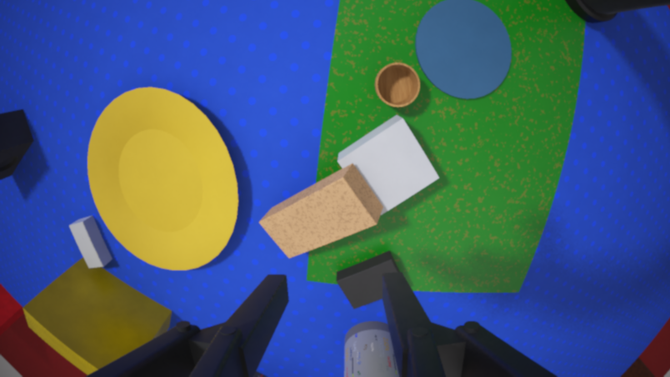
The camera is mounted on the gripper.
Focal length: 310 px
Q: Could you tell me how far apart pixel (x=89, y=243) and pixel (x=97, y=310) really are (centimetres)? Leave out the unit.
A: 8.5
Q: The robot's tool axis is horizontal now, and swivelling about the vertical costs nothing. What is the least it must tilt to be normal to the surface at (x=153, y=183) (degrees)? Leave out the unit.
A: 90
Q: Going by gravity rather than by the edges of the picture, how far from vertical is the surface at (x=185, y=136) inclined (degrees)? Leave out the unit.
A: 69
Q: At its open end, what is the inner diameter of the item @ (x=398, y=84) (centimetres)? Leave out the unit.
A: 3.3
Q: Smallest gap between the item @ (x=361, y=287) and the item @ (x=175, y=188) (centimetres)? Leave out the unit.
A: 11.4
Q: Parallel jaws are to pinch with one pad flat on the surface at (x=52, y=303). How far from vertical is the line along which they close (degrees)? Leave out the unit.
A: 90
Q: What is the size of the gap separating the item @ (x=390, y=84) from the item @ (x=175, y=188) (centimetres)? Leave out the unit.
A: 14.1
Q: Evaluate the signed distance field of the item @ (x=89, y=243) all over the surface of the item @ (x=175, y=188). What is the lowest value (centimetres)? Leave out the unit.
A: 3.4
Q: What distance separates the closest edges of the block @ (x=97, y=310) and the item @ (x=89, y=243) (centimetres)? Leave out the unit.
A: 0.7
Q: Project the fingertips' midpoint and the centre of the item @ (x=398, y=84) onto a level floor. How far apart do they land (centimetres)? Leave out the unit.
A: 10.1
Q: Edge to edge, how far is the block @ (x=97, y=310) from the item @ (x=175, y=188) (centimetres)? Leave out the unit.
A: 7.6
